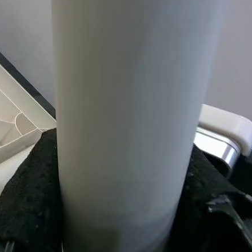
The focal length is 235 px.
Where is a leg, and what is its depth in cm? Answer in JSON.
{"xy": [128, 108], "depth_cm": 5.4}
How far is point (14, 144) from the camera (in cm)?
26.4
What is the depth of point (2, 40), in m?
0.509
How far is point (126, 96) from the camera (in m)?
0.054
